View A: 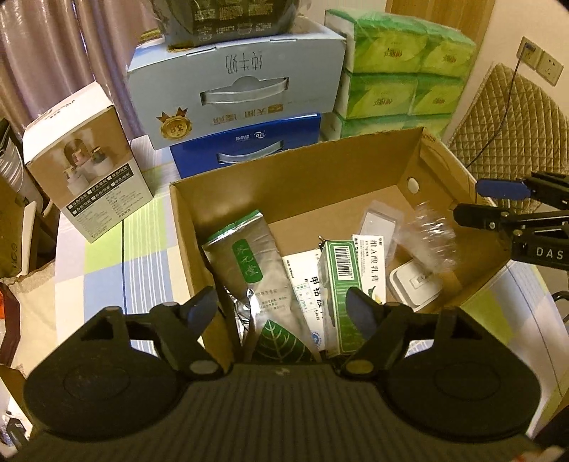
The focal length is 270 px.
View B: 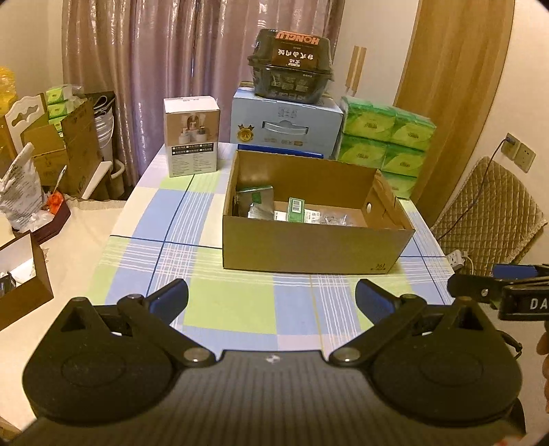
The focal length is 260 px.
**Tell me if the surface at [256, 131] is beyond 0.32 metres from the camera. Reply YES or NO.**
YES

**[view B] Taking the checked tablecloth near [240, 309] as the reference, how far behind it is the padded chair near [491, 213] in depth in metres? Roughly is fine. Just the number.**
0.33

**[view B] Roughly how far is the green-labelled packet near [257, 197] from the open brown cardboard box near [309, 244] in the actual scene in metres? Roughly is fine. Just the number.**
0.19

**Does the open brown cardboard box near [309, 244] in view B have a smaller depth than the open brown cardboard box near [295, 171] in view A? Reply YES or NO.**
NO

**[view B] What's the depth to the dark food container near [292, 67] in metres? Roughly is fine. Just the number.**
0.52

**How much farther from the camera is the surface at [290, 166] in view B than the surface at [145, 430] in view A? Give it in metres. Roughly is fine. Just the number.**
0.54

